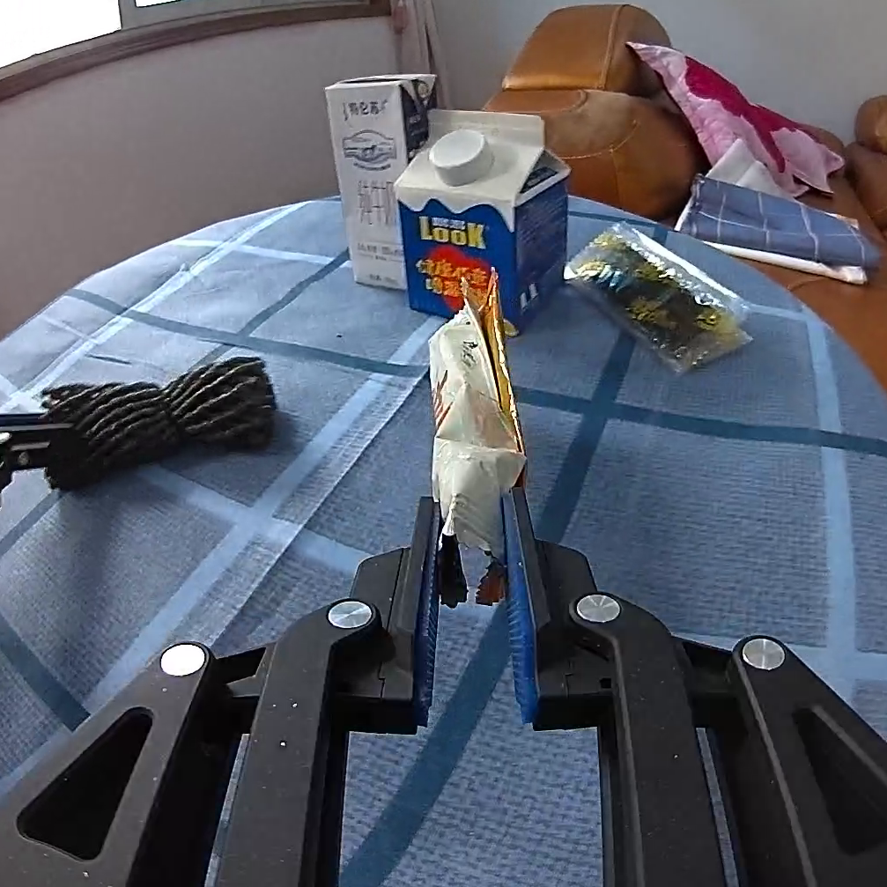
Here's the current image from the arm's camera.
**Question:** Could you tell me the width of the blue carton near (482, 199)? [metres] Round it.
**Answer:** Roughly 0.09m.

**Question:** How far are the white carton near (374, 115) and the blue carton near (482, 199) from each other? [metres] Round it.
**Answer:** I get 0.08m.

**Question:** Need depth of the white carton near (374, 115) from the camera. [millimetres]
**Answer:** 275mm.

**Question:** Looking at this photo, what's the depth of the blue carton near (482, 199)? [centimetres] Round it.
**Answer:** 26cm from the camera.

